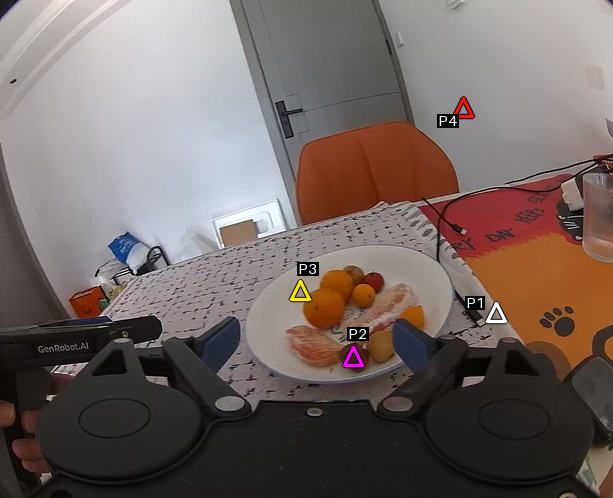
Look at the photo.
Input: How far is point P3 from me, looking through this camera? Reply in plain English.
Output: I'd estimate 13.3 inches.
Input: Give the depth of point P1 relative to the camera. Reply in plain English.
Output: Maybe 8.8 inches.
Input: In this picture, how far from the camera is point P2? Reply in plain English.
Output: Around 8.6 inches.
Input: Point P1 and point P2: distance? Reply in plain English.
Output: I get 5.5 inches.
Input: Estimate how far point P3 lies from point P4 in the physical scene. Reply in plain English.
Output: Around 43.8 inches, point to point.
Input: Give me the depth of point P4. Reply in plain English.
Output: That's 38.2 inches.
